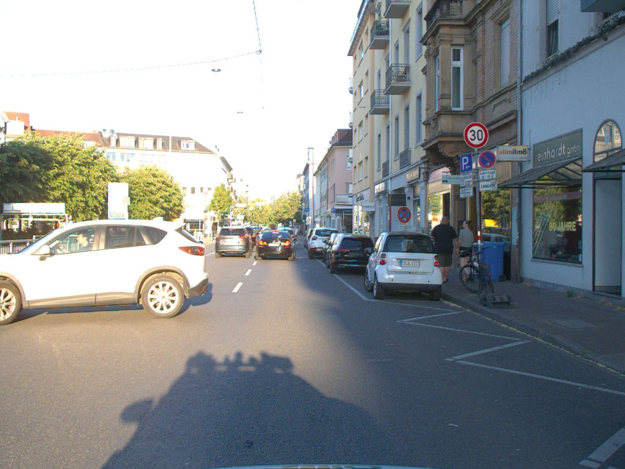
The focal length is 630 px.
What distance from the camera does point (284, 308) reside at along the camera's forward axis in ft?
42.5

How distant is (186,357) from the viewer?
7.72m

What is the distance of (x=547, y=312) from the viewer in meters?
11.9

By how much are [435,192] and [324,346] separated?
1905cm

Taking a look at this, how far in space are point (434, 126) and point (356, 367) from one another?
16897mm

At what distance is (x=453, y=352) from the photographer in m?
8.57

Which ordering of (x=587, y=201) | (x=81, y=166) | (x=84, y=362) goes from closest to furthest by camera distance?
(x=84, y=362) → (x=587, y=201) → (x=81, y=166)

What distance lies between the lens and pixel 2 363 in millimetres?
7352

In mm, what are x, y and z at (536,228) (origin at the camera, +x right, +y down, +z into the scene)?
(5830, -146, 16552)

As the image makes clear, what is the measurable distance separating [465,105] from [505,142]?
154 inches

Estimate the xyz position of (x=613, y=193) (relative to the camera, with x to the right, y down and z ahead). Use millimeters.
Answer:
(6364, -825, 13475)

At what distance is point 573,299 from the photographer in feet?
44.6

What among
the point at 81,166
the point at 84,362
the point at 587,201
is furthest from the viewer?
the point at 81,166

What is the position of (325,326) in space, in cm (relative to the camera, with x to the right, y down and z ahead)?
(22, 148, 1060)

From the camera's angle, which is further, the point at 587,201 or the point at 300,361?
the point at 587,201

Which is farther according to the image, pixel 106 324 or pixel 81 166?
pixel 81 166

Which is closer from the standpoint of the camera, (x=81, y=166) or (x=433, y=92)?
(x=433, y=92)

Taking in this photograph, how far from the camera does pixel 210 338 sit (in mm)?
9070

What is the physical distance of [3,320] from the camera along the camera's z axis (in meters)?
10.2

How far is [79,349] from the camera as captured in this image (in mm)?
8175

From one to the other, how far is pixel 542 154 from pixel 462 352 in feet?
30.1

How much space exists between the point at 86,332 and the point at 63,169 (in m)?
37.5

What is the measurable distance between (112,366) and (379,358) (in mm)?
3220
